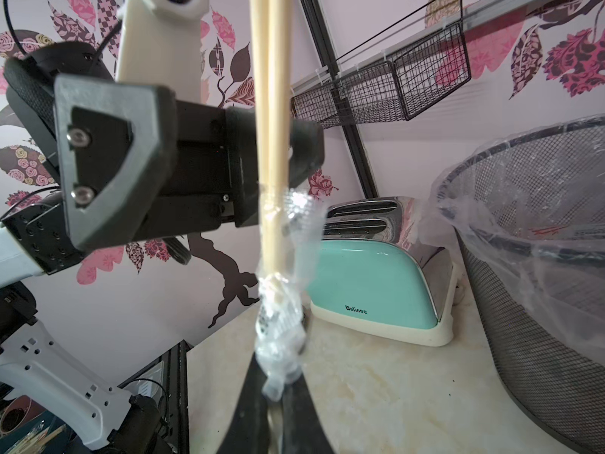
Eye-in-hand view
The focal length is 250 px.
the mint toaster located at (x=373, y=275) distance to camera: 0.437 metres
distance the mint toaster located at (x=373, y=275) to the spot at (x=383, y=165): 0.450 metres
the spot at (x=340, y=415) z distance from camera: 0.425 metres
